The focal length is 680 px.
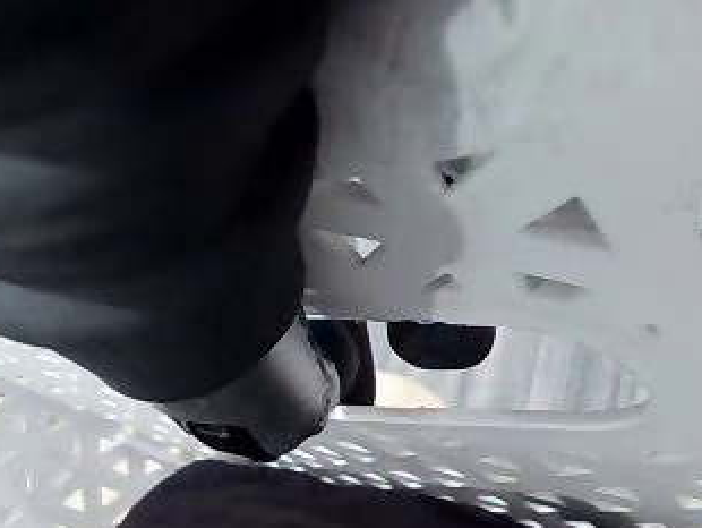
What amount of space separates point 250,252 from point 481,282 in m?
0.028

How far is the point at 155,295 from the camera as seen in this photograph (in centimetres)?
6.4

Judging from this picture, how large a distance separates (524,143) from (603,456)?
69 mm

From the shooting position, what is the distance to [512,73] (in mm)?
54

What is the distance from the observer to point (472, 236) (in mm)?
74

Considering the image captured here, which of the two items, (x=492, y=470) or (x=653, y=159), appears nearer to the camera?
(x=653, y=159)

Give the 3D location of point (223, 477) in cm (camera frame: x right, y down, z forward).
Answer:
(-3.8, 6.3, 19.6)

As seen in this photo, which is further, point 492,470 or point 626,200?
point 492,470

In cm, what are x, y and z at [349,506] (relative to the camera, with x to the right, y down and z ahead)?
(0.0, 6.4, 17.3)

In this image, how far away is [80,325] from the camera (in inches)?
2.62

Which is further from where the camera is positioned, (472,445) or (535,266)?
(472,445)

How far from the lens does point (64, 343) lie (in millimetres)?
69

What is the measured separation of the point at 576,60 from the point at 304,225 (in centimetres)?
3.9

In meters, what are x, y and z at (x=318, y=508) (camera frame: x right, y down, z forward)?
(-0.009, 0.066, 0.177)

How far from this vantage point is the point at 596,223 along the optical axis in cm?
6.4

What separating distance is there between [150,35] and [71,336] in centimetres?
3.4

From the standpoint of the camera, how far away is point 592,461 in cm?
11.3

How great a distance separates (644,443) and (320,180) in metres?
0.063

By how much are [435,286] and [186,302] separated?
31 mm

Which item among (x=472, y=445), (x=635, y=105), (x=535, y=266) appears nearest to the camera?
(x=635, y=105)

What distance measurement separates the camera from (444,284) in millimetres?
83

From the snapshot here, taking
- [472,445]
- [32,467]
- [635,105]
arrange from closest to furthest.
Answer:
[635,105] → [472,445] → [32,467]

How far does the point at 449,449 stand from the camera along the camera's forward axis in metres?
0.138
